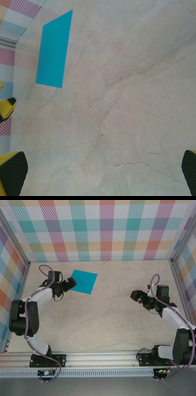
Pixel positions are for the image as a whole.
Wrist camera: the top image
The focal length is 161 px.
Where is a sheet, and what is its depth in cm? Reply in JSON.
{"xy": [54, 51], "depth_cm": 43.6}
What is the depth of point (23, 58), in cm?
67.0
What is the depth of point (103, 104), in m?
0.27
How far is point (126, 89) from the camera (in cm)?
23.7
